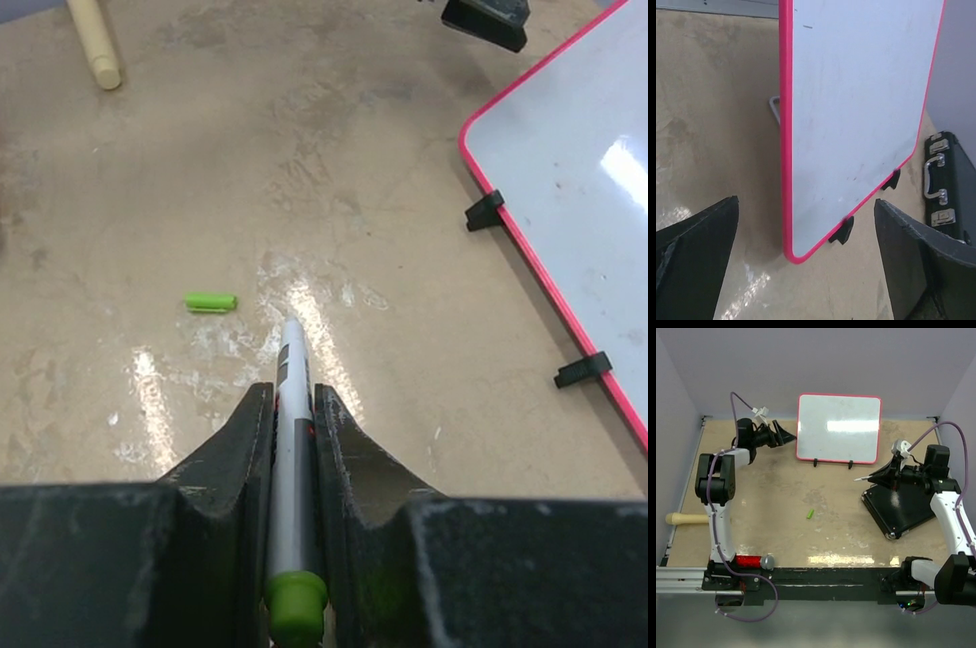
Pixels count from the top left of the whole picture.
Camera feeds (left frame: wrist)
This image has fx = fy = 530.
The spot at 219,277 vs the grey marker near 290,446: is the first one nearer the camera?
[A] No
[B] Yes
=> A
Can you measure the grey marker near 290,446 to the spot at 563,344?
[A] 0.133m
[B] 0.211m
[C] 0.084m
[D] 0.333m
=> D
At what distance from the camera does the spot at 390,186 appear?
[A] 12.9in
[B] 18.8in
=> B
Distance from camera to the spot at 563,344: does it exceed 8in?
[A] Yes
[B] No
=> A
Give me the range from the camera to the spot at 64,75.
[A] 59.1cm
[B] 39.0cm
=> A
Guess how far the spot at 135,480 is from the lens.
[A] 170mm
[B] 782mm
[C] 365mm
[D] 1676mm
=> C
